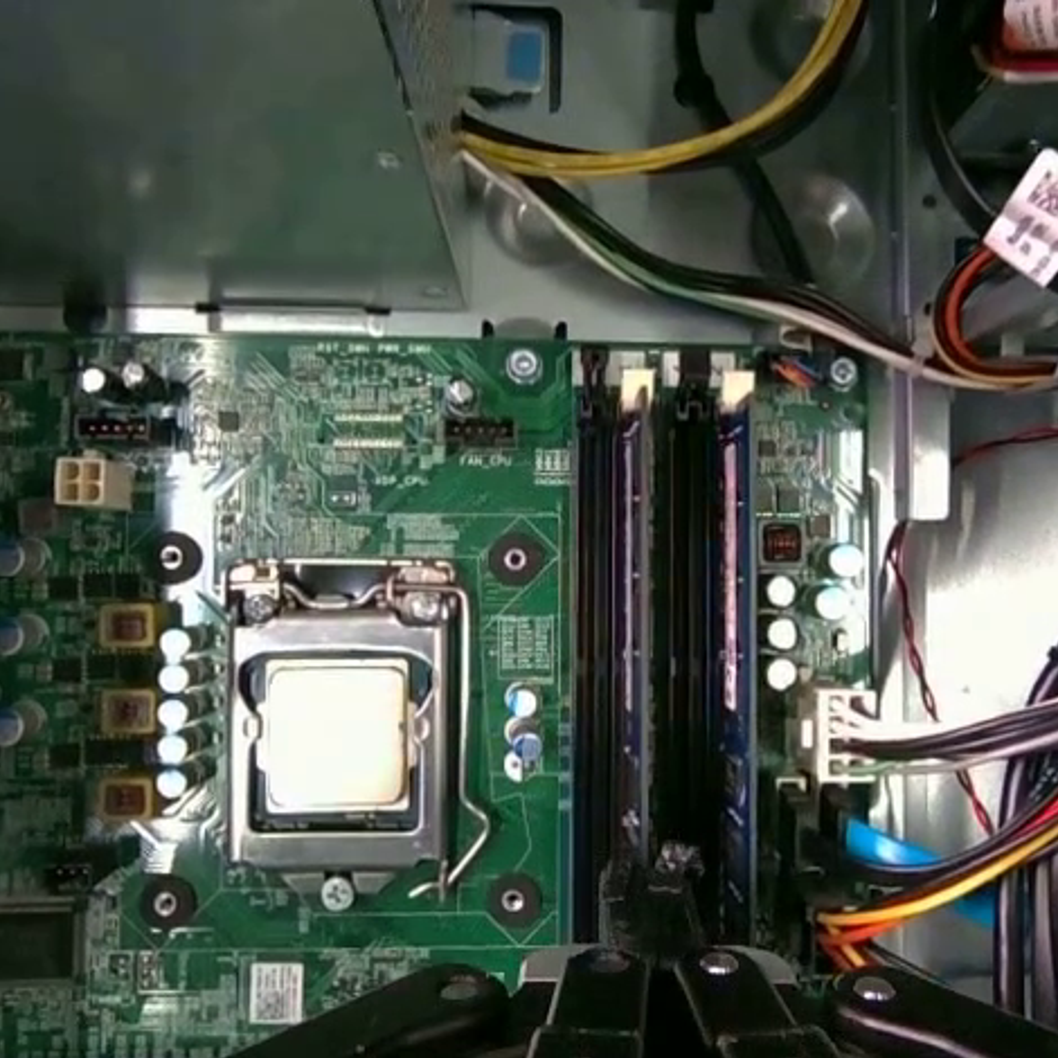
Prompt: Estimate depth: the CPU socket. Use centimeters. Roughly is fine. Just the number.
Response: 19

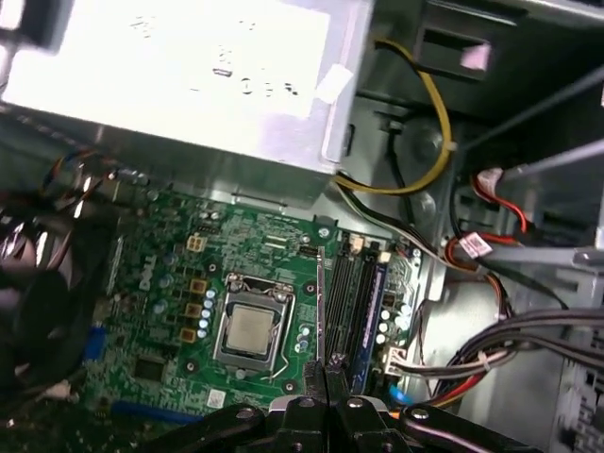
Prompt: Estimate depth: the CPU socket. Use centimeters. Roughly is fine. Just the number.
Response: 28

